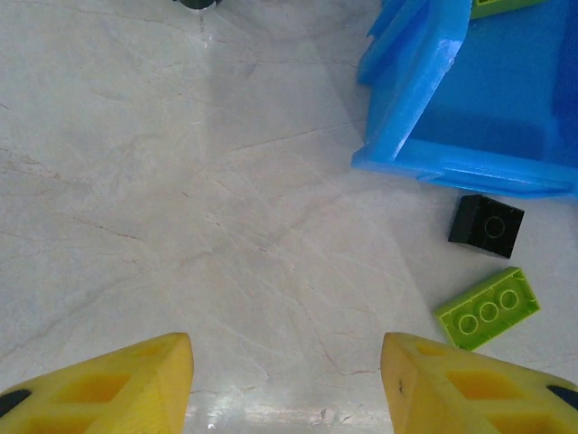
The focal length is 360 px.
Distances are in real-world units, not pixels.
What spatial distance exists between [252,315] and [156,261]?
0.07m

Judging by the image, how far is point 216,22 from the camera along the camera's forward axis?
223 millimetres

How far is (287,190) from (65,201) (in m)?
0.14

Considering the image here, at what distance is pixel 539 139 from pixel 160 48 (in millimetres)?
259

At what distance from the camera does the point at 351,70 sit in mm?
232

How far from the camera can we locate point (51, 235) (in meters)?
0.21

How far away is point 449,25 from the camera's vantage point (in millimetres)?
123

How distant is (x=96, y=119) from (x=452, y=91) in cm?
23.1

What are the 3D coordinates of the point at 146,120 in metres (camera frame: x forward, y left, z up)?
(0.219, 0.085, 0.060)

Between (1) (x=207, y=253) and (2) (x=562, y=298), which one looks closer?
(1) (x=207, y=253)

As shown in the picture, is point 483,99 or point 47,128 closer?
point 47,128

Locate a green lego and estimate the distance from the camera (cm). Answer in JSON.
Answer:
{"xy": [488, 308], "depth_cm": 23.2}

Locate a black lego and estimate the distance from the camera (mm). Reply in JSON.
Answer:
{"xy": [488, 225], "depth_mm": 217}

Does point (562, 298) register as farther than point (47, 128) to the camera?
Yes

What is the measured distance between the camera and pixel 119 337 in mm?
217

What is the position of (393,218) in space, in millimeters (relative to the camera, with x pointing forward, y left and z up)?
(234, -72, 0)

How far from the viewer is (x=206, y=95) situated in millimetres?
223

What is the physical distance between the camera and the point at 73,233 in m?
0.21

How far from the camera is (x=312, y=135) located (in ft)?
0.75
